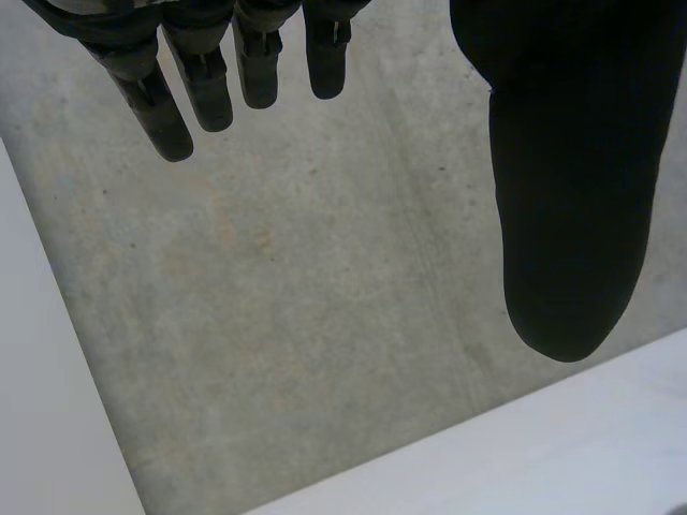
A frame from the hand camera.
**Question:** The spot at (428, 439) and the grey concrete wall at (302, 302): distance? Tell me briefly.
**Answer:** They're about 308mm apart.

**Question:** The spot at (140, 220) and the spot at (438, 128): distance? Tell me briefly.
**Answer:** They're about 505mm apart.

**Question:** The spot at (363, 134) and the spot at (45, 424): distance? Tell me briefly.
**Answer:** They're about 612mm apart.

